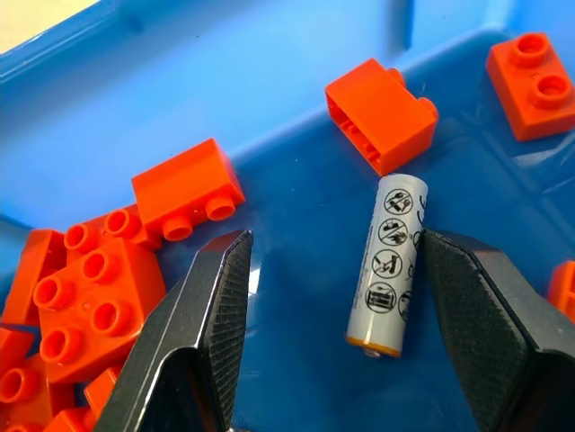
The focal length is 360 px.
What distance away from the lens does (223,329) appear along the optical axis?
0.07 metres

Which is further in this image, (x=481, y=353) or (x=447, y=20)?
(x=447, y=20)

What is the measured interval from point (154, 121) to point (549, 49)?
0.12 metres

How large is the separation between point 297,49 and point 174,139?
50 millimetres

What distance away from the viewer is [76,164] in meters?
0.11

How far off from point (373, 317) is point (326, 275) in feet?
0.07

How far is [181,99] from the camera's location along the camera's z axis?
11.0 centimetres

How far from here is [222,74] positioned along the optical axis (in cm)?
10.8

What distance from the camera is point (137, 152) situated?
11.9 centimetres

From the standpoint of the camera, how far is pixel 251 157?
132 millimetres

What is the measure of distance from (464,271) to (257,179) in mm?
76

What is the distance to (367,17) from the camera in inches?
4.32

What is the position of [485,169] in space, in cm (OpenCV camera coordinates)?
(6.3, -1.4, 10.9)

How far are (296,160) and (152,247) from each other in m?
0.06

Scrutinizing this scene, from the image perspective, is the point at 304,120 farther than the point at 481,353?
Yes

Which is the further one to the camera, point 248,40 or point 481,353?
point 248,40

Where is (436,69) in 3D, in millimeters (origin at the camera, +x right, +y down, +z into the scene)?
(55, -52, 126)

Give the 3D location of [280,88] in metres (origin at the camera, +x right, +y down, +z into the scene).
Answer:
(-0.001, -0.043, 0.120)

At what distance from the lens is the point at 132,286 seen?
0.10 meters

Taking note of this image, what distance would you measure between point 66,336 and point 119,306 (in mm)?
18

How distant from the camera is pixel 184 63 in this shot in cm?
10.1
